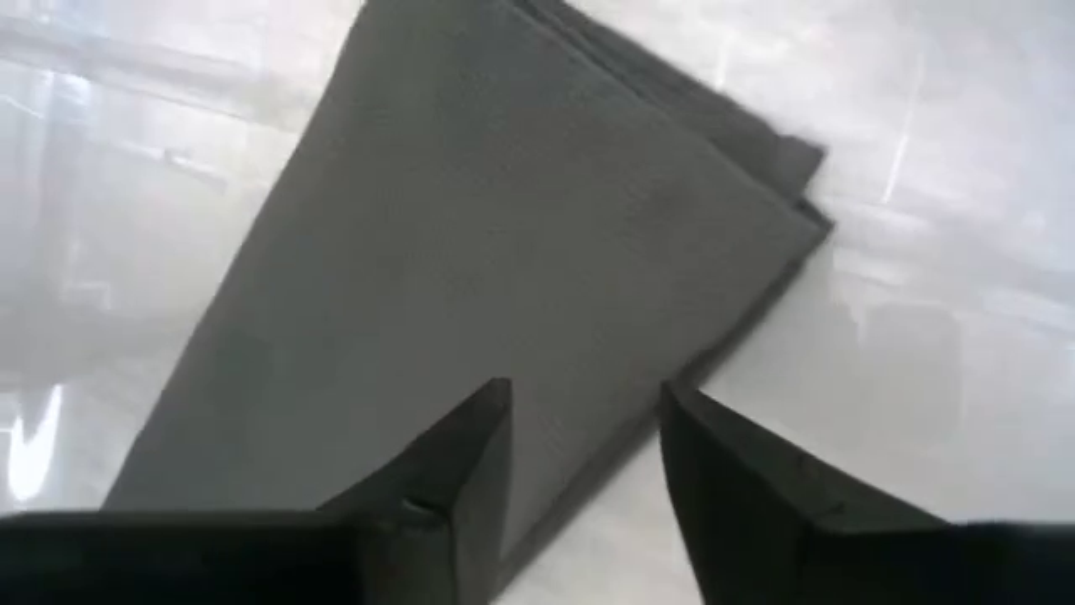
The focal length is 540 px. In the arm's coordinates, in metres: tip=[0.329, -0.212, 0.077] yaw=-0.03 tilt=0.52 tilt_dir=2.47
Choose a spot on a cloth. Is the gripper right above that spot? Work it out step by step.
Cloth: at (504, 252)
Going straight down, the gripper lands at: (666, 351)
Error right in the image: about -0.058 m
Error up in the image: about 0.032 m
Image right, in the arm's axes = (cos(yaw), sin(yaw)) = (cos(-0.03), sin(-0.03)) = (1.000, -0.030)
Image up, in the arm's axes = (-sin(yaw), cos(yaw)) = (0.030, 1.000)
Move = error right * image right + error up * image up = -0.058 * (1.000, -0.030) + 0.032 * (0.030, 1.000) = (-0.057, 0.034) m
Target = tip + move = (0.329, -0.212) + (-0.057, 0.034) = (0.272, -0.178) m
Distance to move = sqrt((-0.057)^2 + 0.034^2) = 0.066 m
Lined up (within 0.02 m)? 0.066 >= 0.02, so no
